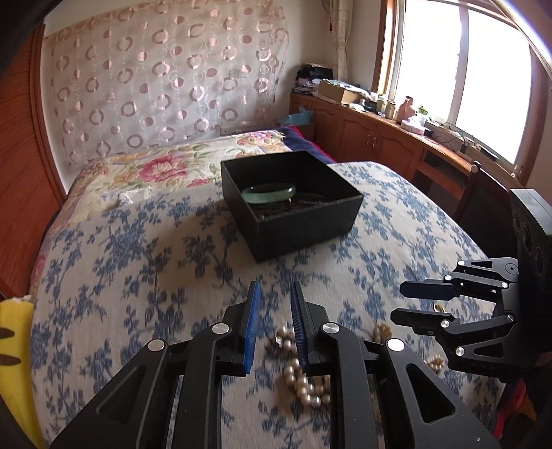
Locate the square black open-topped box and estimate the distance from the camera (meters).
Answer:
[293,204], 0.255 meters

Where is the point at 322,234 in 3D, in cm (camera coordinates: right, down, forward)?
(5.1, 0.0, 22.7)

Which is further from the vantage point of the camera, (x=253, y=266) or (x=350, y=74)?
(x=350, y=74)

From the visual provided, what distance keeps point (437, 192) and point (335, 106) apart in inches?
41.82

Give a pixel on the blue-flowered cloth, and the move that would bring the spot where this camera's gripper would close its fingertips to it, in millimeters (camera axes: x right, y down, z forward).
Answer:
(138, 249), offset (-160, -18, 80)

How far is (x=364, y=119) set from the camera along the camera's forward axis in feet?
4.20

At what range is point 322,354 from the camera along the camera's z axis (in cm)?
6.7

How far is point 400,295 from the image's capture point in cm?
19.1

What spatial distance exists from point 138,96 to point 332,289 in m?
2.02

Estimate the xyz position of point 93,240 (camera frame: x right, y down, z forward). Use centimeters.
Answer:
(-25.0, 0.7, 21.1)

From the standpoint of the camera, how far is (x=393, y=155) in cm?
118.0

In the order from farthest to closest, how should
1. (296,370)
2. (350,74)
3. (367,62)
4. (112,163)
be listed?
(350,74)
(367,62)
(112,163)
(296,370)

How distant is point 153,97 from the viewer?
1.32m

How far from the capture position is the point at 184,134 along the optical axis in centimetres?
170.4

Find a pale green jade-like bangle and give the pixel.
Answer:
[269,192]

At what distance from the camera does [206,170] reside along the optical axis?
36.88 inches

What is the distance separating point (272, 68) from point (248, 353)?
2.24m

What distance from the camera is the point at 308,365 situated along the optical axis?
0.06 meters

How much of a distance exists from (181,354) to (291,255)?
6.66 inches

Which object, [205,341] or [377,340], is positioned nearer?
[205,341]
